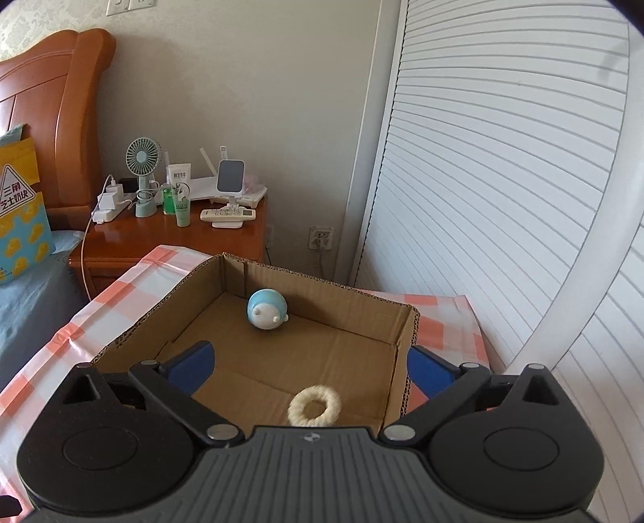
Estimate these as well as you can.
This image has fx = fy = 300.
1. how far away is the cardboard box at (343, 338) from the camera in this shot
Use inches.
14.1 in.
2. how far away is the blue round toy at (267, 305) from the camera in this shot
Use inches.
13.0 in.
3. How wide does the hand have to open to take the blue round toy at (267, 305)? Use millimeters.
45 mm.
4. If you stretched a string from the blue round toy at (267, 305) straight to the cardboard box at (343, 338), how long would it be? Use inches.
4.0 in.
